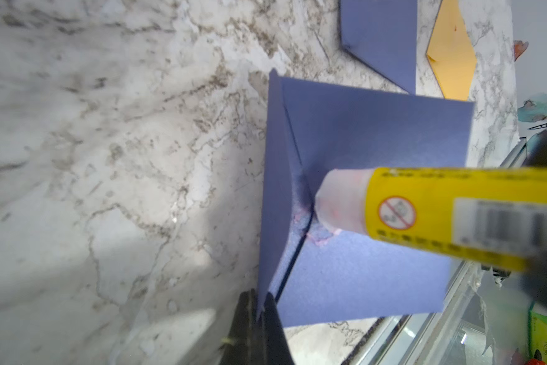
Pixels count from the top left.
the blue envelope at pixel (x=369, y=276) less than 3 cm from the end effector fingertips
Answer yes or no. no
